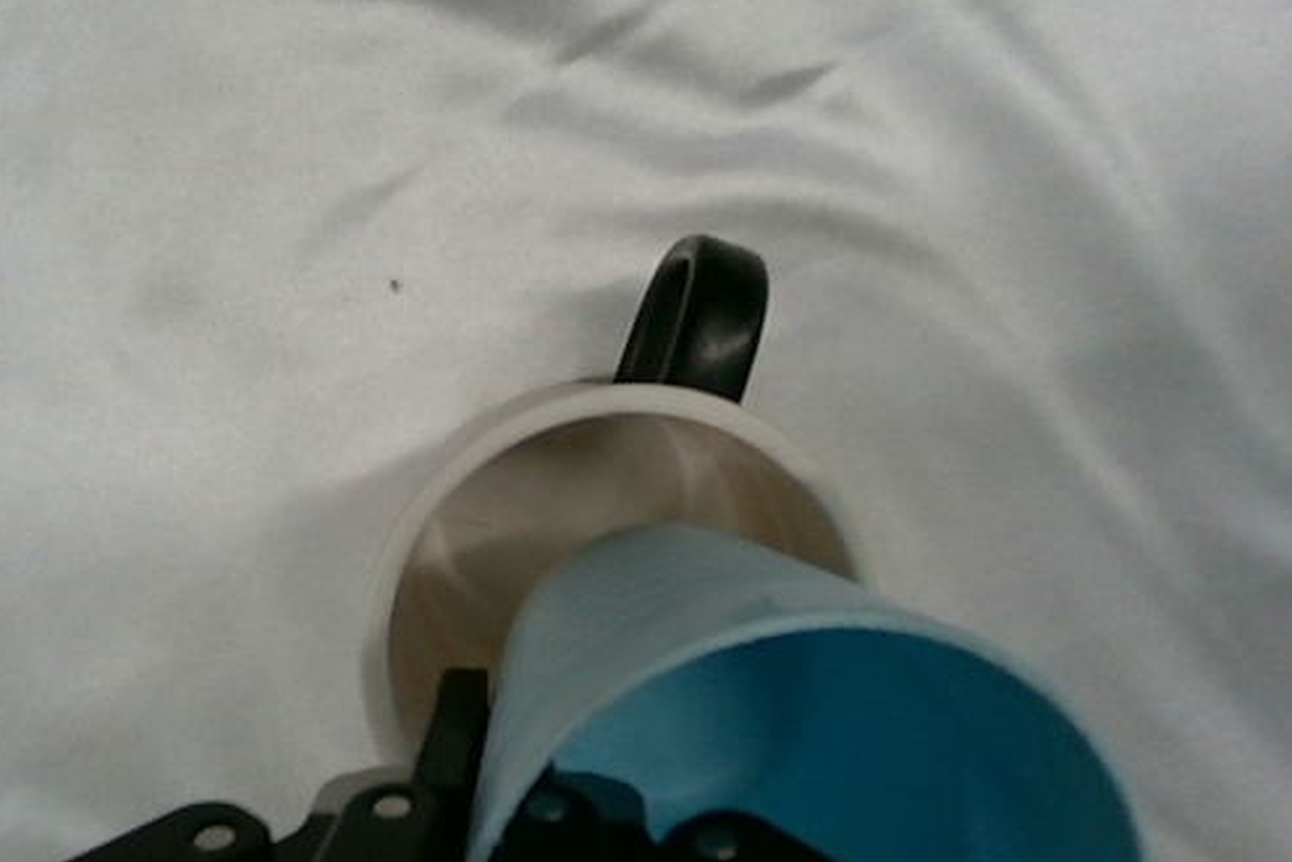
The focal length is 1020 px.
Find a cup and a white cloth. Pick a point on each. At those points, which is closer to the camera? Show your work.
Cup: pixel (635, 651), depth ≈ 12.2 cm
White cloth: pixel (216, 113), depth ≈ 25.0 cm
Comparison: 12.2 < 25.0
Answer: cup
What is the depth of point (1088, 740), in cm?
13.3
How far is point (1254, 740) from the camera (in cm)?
28.1
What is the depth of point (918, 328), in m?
0.267
